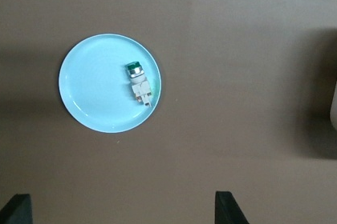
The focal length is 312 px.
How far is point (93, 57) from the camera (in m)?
0.56
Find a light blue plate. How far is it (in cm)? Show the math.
Pixel: (89, 87)
Edges: (73, 46), (146, 119)
Size in pixels = √((146 − 73)² + (119 − 46)²) = 103 px
Actual size ≈ 18.6 cm
Distance = focal length × actual size / size in pixels = 312 × 18.6 / 103 = 56.3 cm
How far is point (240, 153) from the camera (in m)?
0.61
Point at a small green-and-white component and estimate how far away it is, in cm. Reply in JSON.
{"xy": [141, 84], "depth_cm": 54.5}
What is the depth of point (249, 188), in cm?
62.8
